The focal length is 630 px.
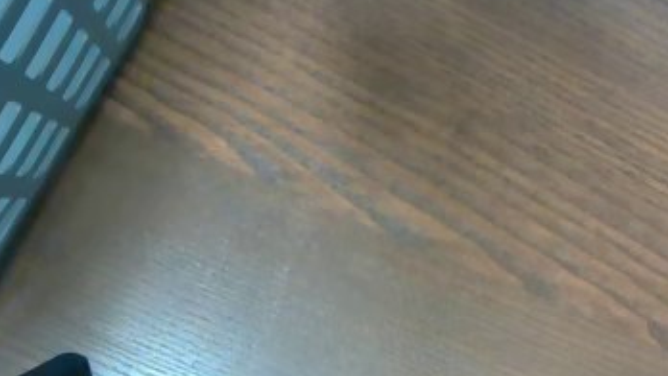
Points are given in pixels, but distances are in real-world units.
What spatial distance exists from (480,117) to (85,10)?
0.214 metres

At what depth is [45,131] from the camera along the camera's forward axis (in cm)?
26.6

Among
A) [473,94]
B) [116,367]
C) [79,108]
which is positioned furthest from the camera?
[473,94]

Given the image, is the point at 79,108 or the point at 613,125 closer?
the point at 79,108

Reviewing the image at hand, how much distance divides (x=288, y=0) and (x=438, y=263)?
0.171m

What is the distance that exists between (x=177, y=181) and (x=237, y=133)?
0.133 feet

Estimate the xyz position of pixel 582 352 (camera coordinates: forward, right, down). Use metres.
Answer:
(0.348, 0.142, 0.094)

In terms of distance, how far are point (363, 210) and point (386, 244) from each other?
2.3cm

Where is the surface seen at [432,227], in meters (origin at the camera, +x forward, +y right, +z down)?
(0.348, 0.056, 0.022)

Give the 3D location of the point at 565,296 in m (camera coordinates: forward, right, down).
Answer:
(0.350, 0.133, 0.062)

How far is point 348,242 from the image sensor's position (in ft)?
1.131

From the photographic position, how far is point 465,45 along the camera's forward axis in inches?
14.10

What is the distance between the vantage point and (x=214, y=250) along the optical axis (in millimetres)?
340

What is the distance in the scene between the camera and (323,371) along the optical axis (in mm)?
338

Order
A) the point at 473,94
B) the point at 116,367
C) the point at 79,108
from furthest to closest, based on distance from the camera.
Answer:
the point at 473,94, the point at 116,367, the point at 79,108

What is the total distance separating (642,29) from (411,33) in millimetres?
145

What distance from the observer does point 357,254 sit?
0.344 meters

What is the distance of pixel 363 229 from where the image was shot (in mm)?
346

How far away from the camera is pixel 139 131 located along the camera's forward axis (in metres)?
0.343

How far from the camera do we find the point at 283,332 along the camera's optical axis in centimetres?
33.8

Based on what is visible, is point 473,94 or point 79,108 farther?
point 473,94

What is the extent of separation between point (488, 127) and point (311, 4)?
123 mm
